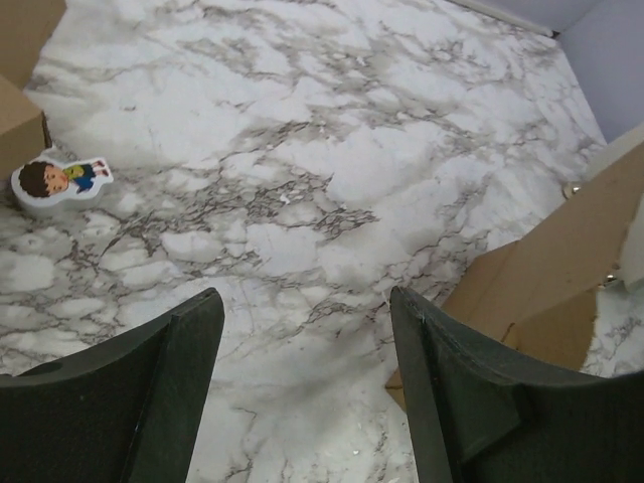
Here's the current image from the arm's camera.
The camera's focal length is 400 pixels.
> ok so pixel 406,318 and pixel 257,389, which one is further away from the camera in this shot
pixel 257,389
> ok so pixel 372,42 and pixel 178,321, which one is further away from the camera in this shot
pixel 372,42
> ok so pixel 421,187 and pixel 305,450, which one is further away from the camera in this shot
pixel 421,187
